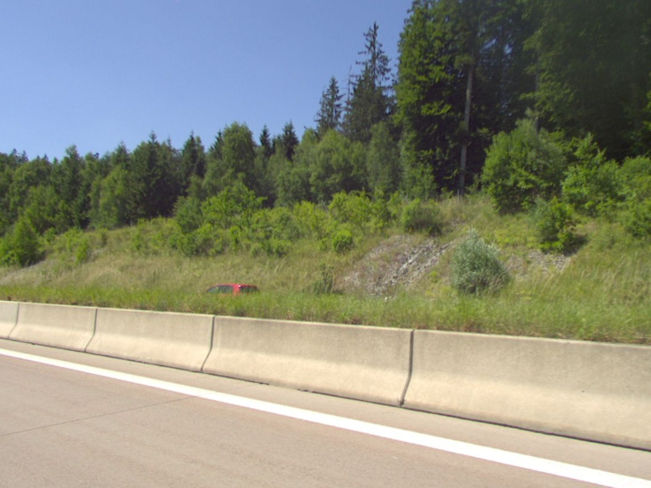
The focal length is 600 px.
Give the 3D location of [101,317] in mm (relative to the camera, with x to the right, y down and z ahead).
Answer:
(-4123, 1328, 11018)

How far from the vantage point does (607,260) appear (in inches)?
1195

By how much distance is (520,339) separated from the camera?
5.87 m

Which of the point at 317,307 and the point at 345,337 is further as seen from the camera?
the point at 317,307

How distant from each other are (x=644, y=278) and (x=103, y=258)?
191ft

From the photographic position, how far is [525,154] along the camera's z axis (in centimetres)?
4139

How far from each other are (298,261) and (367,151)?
109 feet

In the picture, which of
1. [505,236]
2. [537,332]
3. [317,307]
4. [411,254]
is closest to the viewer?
[537,332]

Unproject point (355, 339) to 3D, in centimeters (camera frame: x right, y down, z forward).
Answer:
(35, 110, 710)

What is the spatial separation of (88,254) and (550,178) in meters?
52.4

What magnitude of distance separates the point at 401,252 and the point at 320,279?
19.7 feet

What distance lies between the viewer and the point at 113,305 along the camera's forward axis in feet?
36.9

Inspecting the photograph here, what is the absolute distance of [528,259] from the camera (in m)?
34.5

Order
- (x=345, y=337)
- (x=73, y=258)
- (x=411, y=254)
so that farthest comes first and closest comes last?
(x=73, y=258) → (x=411, y=254) → (x=345, y=337)

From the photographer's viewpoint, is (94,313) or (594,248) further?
(594,248)

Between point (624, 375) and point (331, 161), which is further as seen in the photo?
point (331, 161)

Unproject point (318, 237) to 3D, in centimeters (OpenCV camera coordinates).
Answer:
(-59, -51, 4932)

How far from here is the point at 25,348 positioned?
39.6ft

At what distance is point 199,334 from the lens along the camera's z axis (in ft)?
29.7

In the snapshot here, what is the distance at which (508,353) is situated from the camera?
5.87 metres

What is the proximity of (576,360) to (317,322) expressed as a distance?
3.35m

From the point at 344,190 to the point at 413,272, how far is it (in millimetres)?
26024

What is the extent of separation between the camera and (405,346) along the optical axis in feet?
21.7
